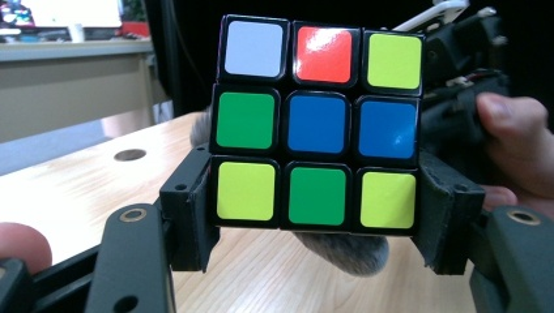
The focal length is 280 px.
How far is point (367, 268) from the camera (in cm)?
12.8
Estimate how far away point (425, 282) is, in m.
0.257
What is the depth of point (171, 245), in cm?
7.2
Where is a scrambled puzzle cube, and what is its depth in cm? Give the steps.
Location: (318, 89)
Edges: (212, 119), (417, 131)
Span in pixels = √((417 - 212)² + (131 - 119)²) = 205 px
True span ≈ 6.2 cm
Distance = focal length · true span / span in pixels = 280 · 6.2 / 205 = 8.5 cm
